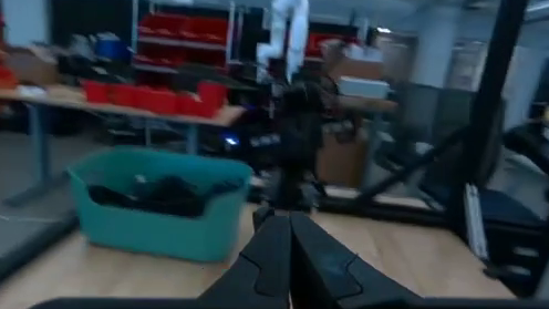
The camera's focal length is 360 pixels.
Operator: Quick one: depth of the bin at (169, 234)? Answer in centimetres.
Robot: 51.9 centimetres.
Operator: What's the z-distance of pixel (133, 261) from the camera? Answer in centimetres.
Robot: Maybe 51.1 centimetres.
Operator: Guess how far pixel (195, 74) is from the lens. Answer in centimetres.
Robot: About 328.8 centimetres.
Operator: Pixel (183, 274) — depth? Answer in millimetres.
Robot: I'd say 503 millimetres.
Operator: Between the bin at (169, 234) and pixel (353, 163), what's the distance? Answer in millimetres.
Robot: Looks like 2072 millimetres.
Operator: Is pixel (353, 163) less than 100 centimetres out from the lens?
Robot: no
